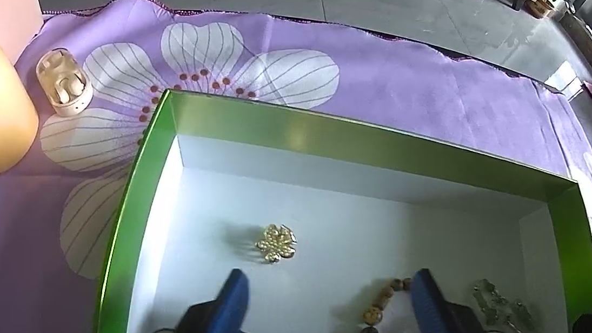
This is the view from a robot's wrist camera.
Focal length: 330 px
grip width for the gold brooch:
0.024 metres
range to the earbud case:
0.184 metres
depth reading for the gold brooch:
0.185 metres
